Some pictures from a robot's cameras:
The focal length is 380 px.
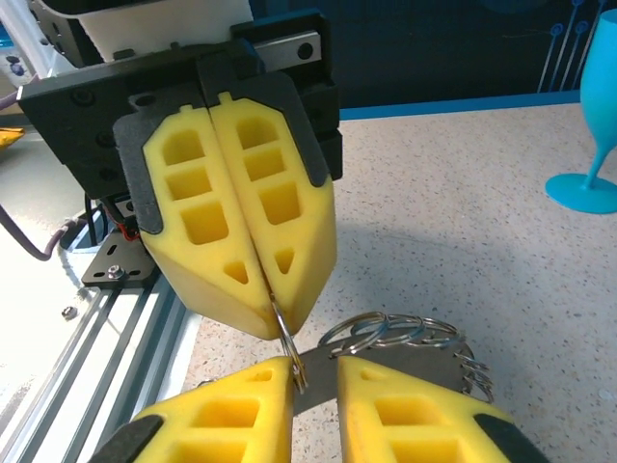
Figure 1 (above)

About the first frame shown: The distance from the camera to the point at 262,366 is 0.083 metres.
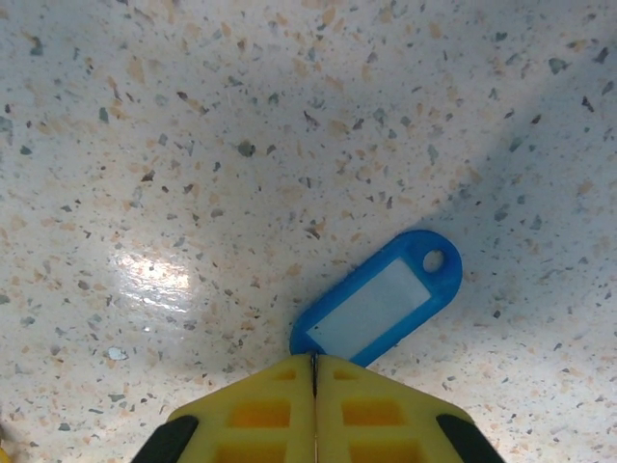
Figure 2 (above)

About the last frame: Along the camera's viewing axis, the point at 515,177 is 0.089 metres out.
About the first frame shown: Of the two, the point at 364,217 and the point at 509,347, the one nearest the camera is the point at 509,347.
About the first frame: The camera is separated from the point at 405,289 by 0.319 metres.
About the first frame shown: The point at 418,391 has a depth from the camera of 0.071 metres.
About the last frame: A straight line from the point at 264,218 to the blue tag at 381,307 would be 0.037 metres long.
